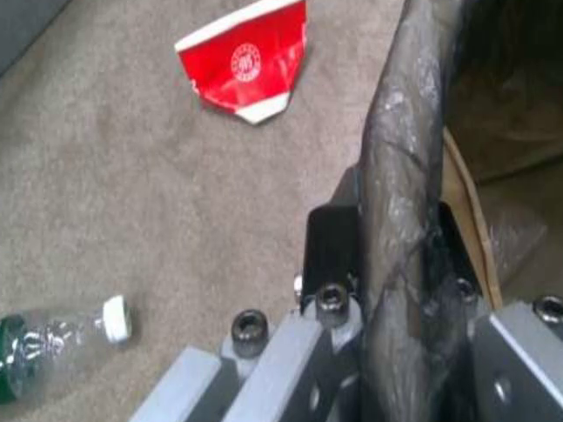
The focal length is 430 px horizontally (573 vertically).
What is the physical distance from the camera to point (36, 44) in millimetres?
619

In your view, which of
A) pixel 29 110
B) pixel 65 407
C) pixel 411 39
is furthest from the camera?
pixel 29 110

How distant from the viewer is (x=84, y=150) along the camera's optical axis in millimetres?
549

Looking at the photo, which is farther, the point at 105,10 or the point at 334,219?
the point at 105,10

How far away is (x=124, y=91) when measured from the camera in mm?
579

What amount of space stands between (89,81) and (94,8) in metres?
0.11

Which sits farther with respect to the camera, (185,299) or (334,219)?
(185,299)

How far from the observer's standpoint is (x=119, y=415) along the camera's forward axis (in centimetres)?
43.2

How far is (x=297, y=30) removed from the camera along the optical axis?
0.52 metres

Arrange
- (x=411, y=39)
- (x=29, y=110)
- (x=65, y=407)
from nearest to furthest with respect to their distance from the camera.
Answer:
1. (x=411, y=39)
2. (x=65, y=407)
3. (x=29, y=110)

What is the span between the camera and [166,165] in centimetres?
52.8

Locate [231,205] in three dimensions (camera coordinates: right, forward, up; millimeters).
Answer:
(-54, 499, 5)

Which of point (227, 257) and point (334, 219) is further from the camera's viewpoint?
point (227, 257)

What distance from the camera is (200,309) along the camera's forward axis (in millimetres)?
459

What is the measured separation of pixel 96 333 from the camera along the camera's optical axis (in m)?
0.44

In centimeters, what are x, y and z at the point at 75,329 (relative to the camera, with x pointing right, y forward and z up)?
(-19.6, 43.8, -8.5)

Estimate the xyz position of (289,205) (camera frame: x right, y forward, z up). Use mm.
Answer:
(11, 490, 5)

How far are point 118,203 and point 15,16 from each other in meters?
0.24

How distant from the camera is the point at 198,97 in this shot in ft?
1.84

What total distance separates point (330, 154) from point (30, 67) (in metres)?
0.42

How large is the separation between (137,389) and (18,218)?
0.715 feet

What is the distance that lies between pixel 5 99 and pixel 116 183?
7.52 inches

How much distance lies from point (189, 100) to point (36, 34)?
237 mm
